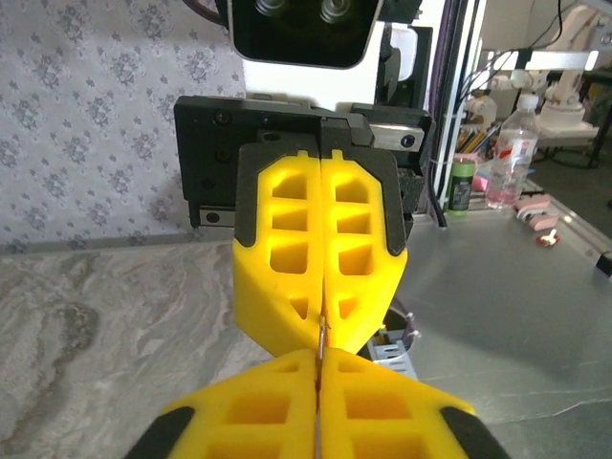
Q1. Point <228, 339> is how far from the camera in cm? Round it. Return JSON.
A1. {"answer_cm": 50}

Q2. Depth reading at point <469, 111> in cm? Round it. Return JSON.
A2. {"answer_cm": 108}

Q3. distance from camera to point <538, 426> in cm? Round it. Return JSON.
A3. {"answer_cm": 40}

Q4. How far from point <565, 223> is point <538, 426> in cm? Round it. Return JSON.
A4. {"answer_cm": 48}

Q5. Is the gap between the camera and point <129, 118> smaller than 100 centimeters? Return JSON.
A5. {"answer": true}

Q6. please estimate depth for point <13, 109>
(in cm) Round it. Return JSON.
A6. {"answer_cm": 61}

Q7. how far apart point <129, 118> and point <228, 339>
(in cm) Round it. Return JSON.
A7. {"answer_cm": 41}

